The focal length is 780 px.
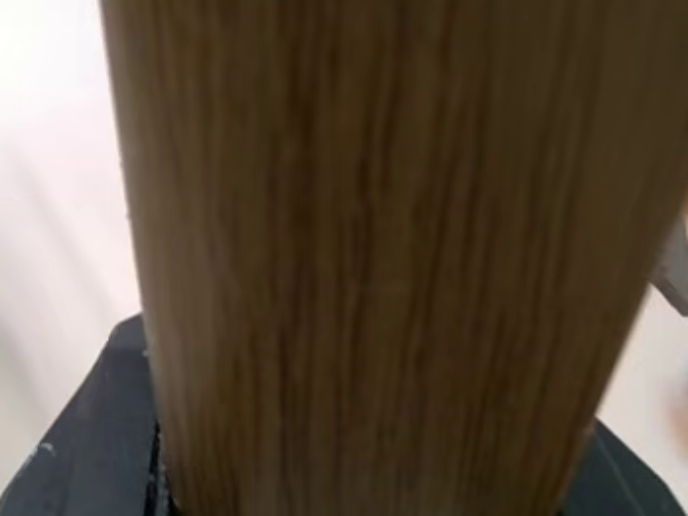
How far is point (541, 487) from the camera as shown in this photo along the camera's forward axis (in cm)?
5.9

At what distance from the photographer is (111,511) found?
5.7 centimetres

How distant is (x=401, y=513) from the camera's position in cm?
5.7

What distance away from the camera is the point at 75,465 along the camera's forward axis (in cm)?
6.1

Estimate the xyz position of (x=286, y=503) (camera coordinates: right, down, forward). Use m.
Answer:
(-0.004, 0.017, 0.056)

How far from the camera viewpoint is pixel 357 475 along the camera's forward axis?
54 millimetres

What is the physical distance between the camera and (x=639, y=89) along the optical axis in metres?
0.042

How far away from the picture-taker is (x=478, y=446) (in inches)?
2.16

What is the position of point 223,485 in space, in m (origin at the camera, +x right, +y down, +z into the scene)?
(-0.009, 0.017, 0.056)

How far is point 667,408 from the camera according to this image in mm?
290

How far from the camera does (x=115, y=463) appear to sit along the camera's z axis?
0.061m

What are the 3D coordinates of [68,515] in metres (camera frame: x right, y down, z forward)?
(-0.021, 0.020, 0.057)
